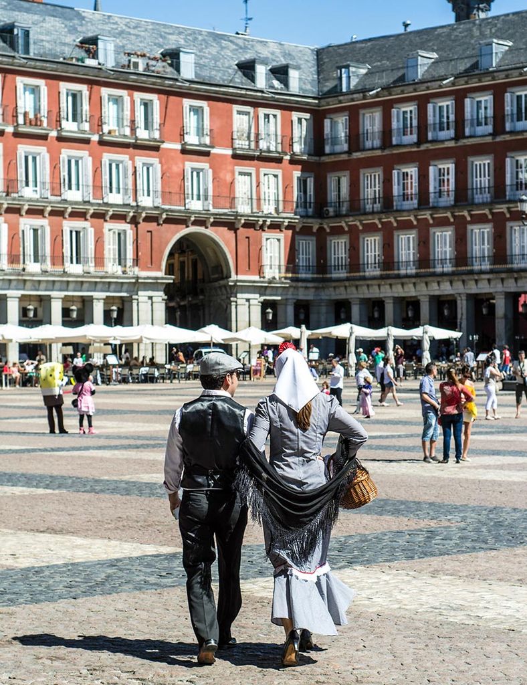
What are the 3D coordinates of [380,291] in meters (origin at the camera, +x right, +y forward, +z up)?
(6.48, 76.62, 2.80)

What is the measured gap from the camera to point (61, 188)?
6906cm

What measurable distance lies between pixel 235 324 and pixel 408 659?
67870 millimetres

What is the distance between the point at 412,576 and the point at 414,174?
218ft

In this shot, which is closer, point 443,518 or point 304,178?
point 443,518

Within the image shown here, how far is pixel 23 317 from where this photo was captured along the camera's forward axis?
68.5m

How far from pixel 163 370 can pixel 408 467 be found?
1737 inches

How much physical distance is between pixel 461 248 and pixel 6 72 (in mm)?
25507

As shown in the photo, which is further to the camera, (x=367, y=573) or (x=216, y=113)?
(x=216, y=113)

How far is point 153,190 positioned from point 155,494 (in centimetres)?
5779

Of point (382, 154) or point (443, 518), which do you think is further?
point (382, 154)

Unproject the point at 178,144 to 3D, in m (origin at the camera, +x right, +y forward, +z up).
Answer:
(-4.49, 73.31, 10.53)

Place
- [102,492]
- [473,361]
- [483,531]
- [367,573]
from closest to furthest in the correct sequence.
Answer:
1. [367,573]
2. [483,531]
3. [102,492]
4. [473,361]

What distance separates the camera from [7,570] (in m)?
10.7

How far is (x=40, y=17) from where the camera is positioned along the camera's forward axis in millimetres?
69938

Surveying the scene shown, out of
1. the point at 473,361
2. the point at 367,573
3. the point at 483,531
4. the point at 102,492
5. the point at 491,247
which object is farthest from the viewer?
the point at 491,247

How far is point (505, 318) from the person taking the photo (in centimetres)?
7188

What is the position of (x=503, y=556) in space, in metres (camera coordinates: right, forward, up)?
(1.93, 11.10, -1.72)

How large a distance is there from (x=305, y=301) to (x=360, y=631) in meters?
71.3

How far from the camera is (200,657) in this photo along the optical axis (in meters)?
7.66

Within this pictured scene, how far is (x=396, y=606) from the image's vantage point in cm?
909

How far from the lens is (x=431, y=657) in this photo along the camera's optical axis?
7613 millimetres

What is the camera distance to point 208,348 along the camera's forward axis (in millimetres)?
70938
